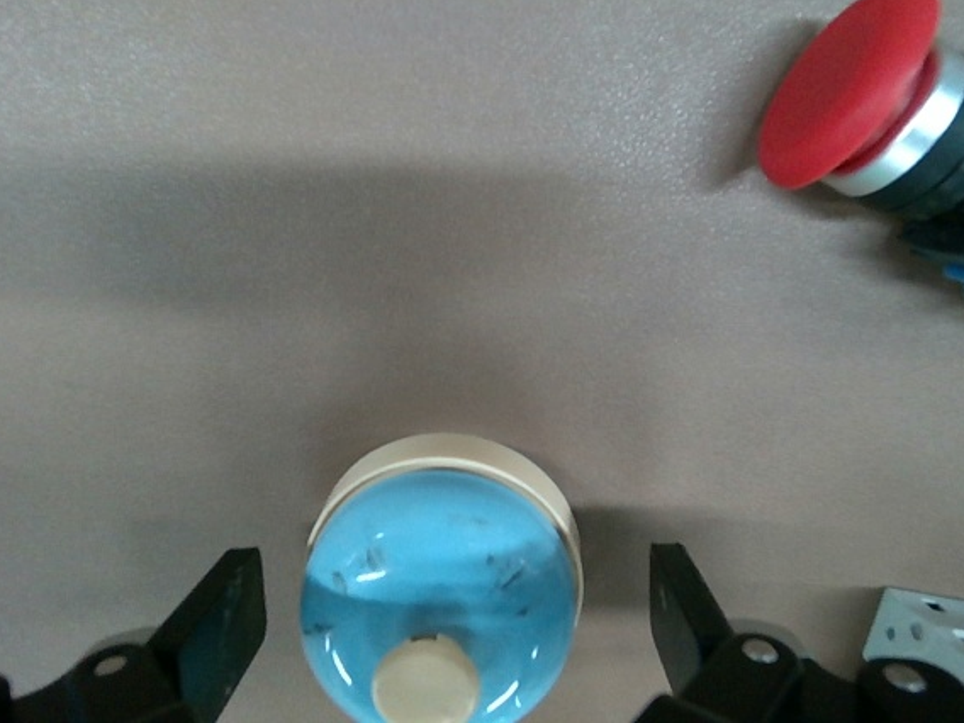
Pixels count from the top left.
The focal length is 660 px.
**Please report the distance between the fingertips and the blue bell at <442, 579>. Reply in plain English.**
The distance separating the blue bell at <442, 579> from the fingertips is 4 cm.

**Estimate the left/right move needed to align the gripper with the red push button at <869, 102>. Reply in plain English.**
I need to move sideways to line up with the red push button at <869, 102>, and the move is 7 cm to the right.

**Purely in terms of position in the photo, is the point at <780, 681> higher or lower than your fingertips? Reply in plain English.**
In the photo, the point at <780, 681> appears lower than the fingertips.

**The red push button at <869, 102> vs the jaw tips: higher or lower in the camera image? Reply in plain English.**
In the camera image, the red push button at <869, 102> appears higher than the jaw tips.

